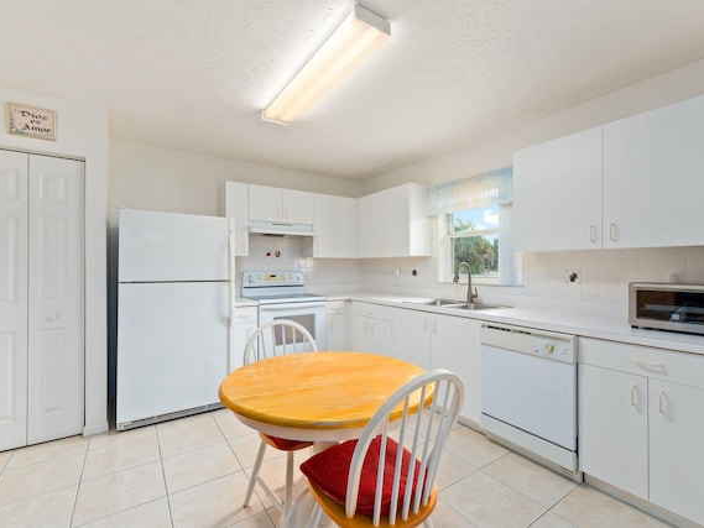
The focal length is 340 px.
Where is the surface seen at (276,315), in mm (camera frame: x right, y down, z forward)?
(-719, 496, 3273)

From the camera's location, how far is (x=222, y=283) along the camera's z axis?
2.96 metres

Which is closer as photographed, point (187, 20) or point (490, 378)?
point (187, 20)

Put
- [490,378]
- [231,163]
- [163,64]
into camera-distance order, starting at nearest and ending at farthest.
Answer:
[163,64]
[490,378]
[231,163]

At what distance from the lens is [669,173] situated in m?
1.79

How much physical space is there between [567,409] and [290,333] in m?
2.31

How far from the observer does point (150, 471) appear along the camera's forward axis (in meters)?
2.08

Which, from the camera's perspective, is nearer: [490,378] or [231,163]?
[490,378]

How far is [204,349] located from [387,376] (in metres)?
1.94

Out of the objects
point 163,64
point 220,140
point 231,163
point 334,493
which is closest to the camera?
point 334,493

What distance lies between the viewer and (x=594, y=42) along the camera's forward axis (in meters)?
1.78

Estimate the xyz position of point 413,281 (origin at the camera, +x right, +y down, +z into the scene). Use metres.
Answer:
(0.71, 0.20, 3.90)

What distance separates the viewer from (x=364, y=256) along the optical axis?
4.20 meters

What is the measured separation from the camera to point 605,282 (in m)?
2.31

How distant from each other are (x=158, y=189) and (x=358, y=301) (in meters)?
2.29

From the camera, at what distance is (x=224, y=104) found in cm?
249

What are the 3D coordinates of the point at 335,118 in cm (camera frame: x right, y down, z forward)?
(-13, -116, 271)

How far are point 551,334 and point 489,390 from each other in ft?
2.07

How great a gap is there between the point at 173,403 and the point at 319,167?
2854mm

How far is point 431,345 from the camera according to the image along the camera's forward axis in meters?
2.82

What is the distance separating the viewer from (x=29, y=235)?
2.37 meters

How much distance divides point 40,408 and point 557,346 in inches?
136
